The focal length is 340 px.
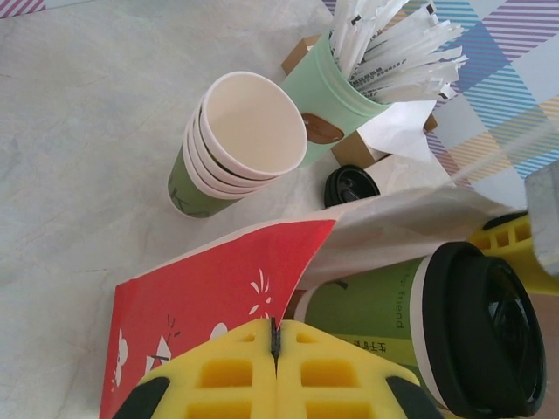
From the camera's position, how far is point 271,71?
1.672 ft

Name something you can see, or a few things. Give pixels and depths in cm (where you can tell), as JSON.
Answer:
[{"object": "takeout coffee", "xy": [472, 332], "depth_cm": 14.1}, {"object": "red bag", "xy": [210, 298]}]

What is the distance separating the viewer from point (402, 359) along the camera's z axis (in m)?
0.16

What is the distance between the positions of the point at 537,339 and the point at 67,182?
370 mm

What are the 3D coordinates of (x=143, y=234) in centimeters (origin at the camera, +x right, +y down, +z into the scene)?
(-13.1, 2.4, 34.4)

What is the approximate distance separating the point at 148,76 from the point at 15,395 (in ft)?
1.10

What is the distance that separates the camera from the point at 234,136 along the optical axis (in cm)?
31.7

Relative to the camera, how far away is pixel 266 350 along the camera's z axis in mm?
73

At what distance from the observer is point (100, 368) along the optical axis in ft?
0.95

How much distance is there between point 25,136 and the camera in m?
0.32

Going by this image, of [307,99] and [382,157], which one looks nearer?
[307,99]

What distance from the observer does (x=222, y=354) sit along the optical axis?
72 millimetres

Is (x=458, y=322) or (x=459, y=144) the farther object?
(x=459, y=144)

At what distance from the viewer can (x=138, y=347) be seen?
21.3 cm

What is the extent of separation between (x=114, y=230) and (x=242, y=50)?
1.046 ft

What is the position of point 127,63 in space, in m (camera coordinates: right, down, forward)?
(-0.170, -0.170, 0.393)

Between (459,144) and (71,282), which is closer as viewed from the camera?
(71,282)

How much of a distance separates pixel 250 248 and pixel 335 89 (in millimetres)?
258
